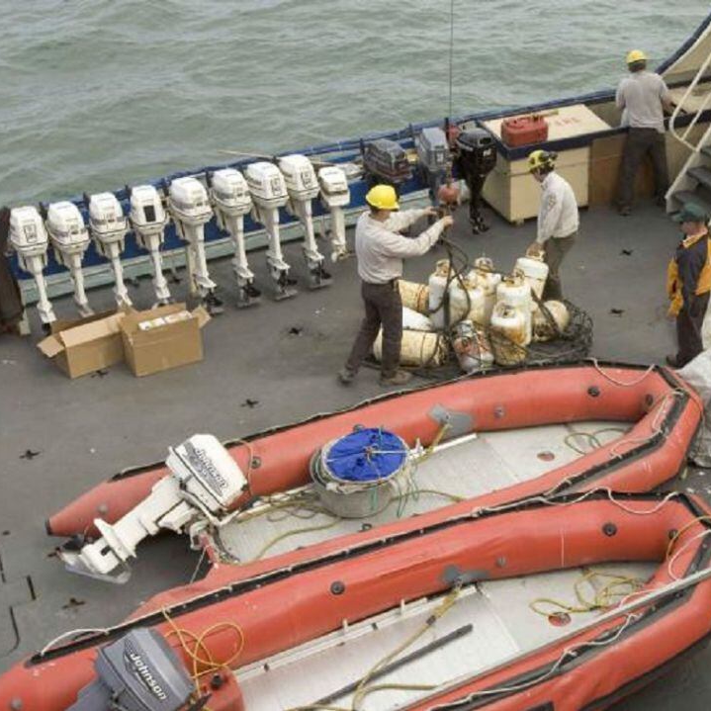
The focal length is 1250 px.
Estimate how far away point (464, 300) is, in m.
8.602
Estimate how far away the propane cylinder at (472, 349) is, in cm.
841.4
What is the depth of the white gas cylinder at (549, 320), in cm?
875.8
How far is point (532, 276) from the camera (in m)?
8.805
